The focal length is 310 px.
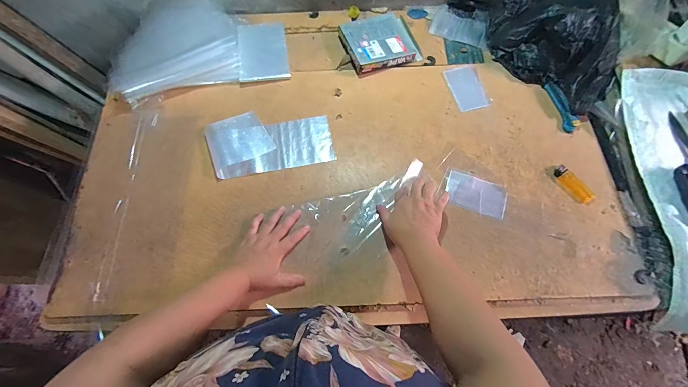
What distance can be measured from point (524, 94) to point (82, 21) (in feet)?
3.672

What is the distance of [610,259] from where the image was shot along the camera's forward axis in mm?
522

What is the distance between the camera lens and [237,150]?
0.617 meters

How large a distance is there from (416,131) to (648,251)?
47.1cm

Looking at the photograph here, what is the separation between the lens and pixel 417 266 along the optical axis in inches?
17.54

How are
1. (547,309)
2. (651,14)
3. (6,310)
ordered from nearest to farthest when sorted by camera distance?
1. (547,309)
2. (651,14)
3. (6,310)

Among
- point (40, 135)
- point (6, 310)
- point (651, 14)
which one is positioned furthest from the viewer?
point (6, 310)

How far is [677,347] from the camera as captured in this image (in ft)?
3.943

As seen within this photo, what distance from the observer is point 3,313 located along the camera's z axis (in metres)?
1.435

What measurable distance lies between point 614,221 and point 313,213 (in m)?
0.542

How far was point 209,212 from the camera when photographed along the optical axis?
58.4 centimetres

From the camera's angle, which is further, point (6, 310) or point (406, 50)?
point (6, 310)

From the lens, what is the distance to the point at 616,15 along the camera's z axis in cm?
62.7

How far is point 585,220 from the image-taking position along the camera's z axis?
55.6cm

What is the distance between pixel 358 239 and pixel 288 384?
0.336 metres

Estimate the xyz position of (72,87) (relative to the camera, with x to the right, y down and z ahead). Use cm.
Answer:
(-90.2, -35.3, 101.7)

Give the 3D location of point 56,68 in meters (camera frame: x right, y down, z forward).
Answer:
(-0.890, -0.387, 0.946)

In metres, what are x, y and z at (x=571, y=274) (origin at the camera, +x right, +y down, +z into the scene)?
(0.388, 0.138, 0.521)

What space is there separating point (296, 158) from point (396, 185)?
8.25 inches

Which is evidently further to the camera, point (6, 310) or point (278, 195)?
point (6, 310)

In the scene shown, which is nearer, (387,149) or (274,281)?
(274,281)

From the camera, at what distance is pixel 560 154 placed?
1.990 feet

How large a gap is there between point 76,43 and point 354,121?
86.1 centimetres
